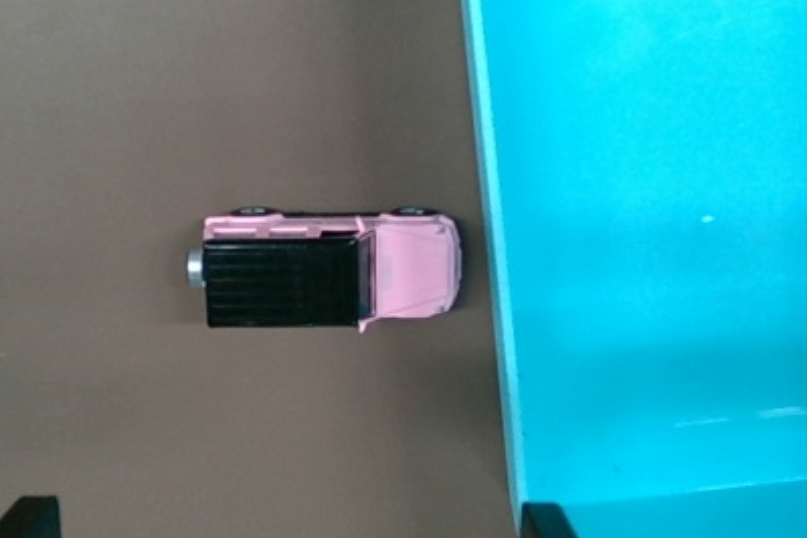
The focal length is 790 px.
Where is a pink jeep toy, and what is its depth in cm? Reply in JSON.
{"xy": [270, 267], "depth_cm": 35.7}
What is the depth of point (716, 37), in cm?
37.7
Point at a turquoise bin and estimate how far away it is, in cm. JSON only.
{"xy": [733, 31], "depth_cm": 37.6}
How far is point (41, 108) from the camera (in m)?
0.387
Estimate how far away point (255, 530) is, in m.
0.429
